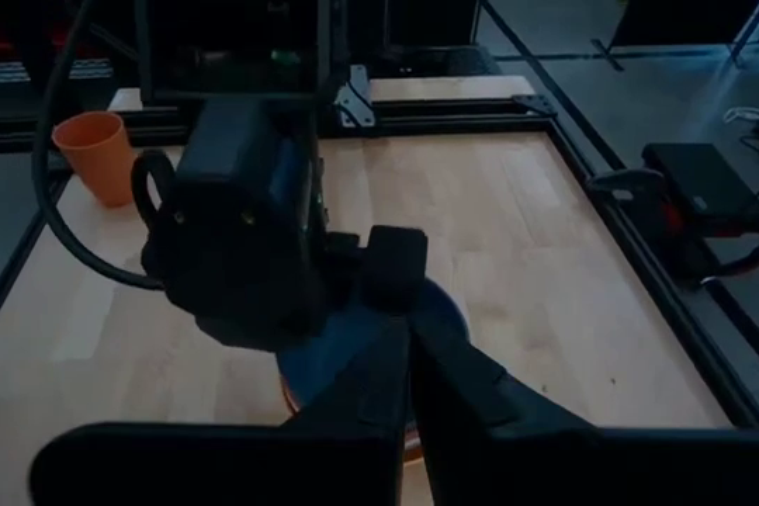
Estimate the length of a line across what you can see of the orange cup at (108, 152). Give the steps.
Real span ≈ 7.4 cm
Endpoints: (78, 174), (129, 139)
Span in pixels = √((129 − 78)² + (174 − 139)²) = 62 px
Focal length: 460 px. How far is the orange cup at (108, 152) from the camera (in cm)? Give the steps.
Distance from the camera = focal length × real span / span in pixels = 460 × 7.4 / 62 = 54.9 cm
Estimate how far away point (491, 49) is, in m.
3.224
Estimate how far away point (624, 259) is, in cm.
55.7
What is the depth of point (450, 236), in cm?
58.1
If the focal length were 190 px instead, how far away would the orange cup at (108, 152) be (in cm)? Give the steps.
Distance from the camera = focal length × real span / span in pixels = 190 × 7.4 / 62 = 22.7 cm
